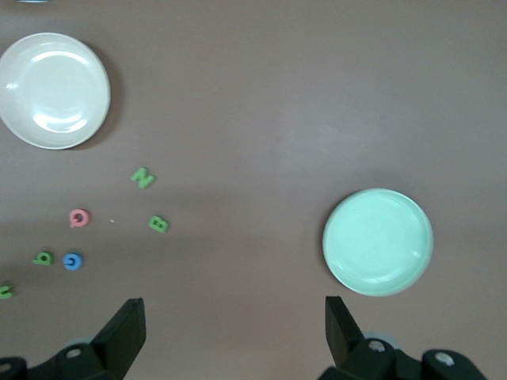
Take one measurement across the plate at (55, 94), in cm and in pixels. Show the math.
Real size ≈ 19.7 cm
Edge pixels: (55, 33), (55, 149)
Apparent size = 149 - 33 = 116 px
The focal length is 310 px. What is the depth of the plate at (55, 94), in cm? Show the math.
Distance from the camera = focal length × real size / apparent size = 310 × 19.7 / 116 = 52.6 cm
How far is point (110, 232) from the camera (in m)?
0.575
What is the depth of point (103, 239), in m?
0.576
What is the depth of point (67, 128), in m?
0.549
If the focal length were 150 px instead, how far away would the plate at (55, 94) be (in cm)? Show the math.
Distance from the camera = focal length × real size / apparent size = 150 × 19.7 / 116 = 25.5 cm
